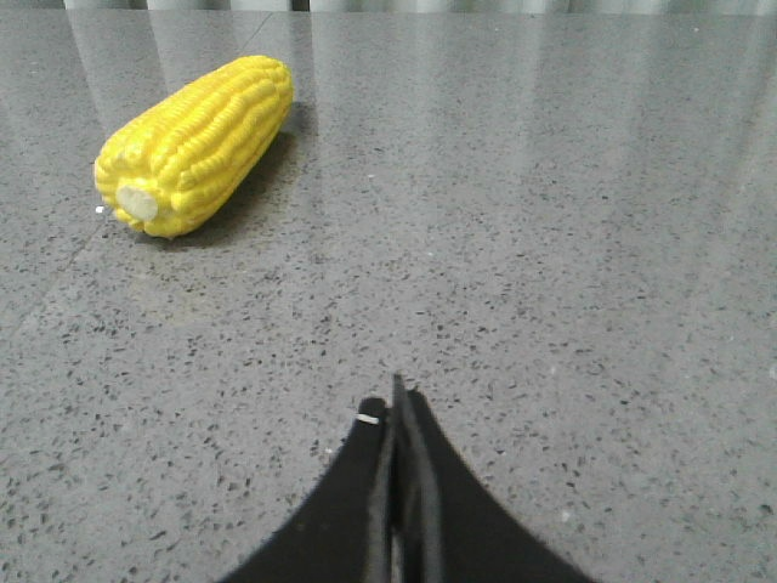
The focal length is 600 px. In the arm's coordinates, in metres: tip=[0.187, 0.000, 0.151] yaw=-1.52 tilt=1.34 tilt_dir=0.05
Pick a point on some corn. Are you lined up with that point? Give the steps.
Corn: pixel (174, 164)
Going straight down, the gripper lands at: (406, 571)
Offset right in the picture ≈ -0.085 m
Offset up in the picture ≈ 0.141 m
Picture right, in the arm's axes = (cos(yaw), sin(yaw)) = (cos(-1.52), sin(-1.52)) = (0.051, -0.999)
Picture up, in the arm's axes = (-sin(yaw), cos(yaw)) = (0.999, 0.051)
Move = offset right · picture right + offset up · picture up = -0.085 · (0.051, -0.999) + 0.141 · (0.999, 0.051) = (0.137, 0.092) m
New position = tip + move = (0.187, 0.000) + (0.137, 0.092) = (0.324, 0.092) m
Distance to move = √(0.137² + 0.092²) = 0.165 m
Lined up (within 0.02 m)? 0.165 ≥ 0.02, so no
